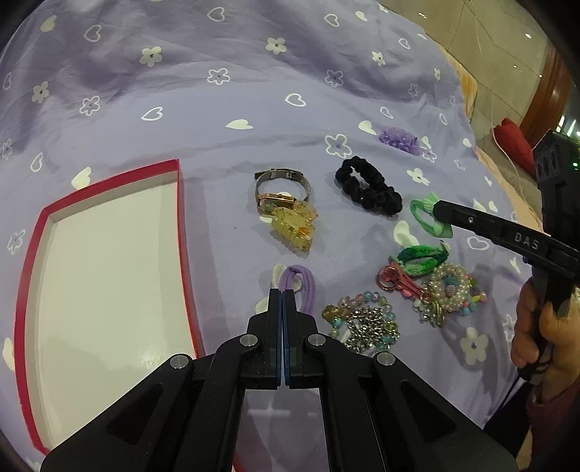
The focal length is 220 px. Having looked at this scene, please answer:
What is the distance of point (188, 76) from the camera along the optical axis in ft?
0.977

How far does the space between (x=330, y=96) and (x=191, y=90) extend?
26.6 cm

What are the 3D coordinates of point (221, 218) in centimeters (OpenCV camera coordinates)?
(-5.5, -1.9, 20.7)

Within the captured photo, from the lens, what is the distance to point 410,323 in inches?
6.61

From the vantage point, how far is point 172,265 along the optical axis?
173 millimetres

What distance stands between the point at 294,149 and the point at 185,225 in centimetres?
16.6

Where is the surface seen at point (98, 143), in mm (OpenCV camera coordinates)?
(-274, -144, 232)

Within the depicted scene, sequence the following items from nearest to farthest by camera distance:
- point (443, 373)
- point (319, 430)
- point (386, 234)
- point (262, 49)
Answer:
point (319, 430) < point (443, 373) < point (386, 234) < point (262, 49)

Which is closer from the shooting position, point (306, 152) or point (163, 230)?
point (163, 230)

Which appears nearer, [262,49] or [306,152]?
[306,152]

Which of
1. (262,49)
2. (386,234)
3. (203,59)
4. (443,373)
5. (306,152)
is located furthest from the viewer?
(262,49)

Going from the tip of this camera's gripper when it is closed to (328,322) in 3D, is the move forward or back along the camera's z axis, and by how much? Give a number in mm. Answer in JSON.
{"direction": "forward", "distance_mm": 33}

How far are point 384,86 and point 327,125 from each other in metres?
0.261

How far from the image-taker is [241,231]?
0.661 ft

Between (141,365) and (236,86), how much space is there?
41.8cm

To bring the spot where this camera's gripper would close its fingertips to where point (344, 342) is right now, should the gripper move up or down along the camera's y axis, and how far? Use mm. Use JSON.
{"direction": "down", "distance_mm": 44}

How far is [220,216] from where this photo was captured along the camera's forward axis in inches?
8.17

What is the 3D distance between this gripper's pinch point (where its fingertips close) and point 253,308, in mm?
42

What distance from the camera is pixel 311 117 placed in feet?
1.090

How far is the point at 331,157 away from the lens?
0.916 feet

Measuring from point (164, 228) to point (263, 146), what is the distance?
6.24 inches

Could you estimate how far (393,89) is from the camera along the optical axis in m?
0.410

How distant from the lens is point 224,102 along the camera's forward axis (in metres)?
0.303

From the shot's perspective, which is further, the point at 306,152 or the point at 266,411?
the point at 306,152

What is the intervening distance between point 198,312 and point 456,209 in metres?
0.227

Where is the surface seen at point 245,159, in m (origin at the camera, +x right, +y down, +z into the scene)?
(-0.040, -0.093, 0.251)

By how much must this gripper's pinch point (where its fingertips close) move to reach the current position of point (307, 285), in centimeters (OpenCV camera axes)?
(2.3, 0.3, 4.8)
